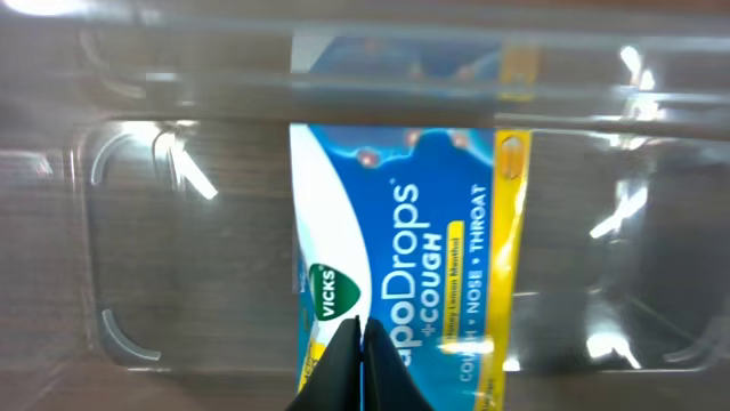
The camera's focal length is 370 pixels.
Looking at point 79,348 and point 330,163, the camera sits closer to point 330,163.
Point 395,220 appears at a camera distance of 0.122m.
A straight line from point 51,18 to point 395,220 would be 0.152m long.
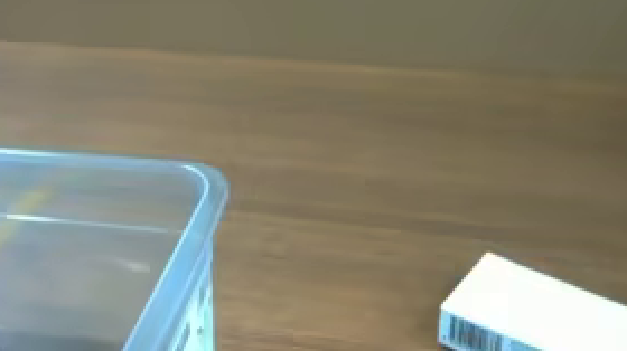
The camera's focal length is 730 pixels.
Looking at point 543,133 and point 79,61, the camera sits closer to point 543,133.
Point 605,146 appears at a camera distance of 0.506m.
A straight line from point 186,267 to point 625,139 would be 0.374m long.
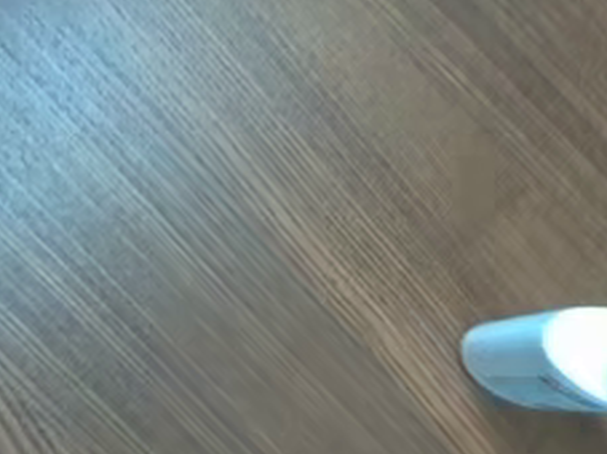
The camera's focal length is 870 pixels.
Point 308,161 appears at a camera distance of 0.374m.
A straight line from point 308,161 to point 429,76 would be 0.069m long.
